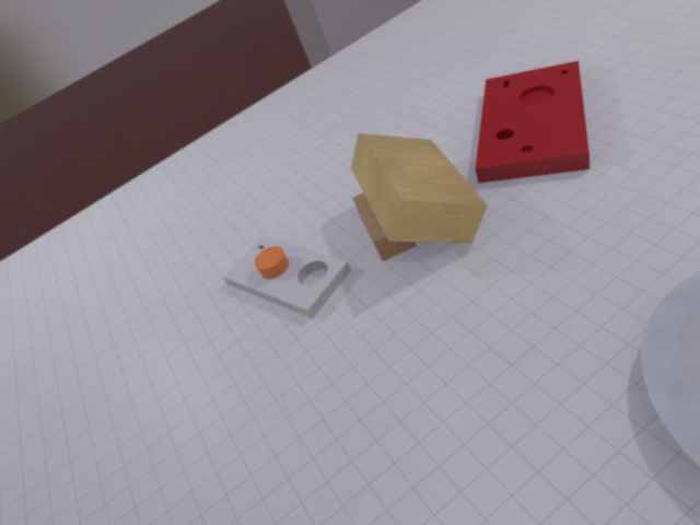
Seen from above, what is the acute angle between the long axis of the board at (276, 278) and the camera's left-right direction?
37 deg
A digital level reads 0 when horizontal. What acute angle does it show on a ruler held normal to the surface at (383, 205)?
32 deg
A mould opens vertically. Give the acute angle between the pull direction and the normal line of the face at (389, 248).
90 deg
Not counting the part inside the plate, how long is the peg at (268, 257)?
14 mm
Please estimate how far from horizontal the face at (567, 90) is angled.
0 deg
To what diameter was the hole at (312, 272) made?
30 mm
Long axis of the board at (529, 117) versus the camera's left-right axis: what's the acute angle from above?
76 deg
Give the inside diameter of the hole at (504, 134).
18 mm
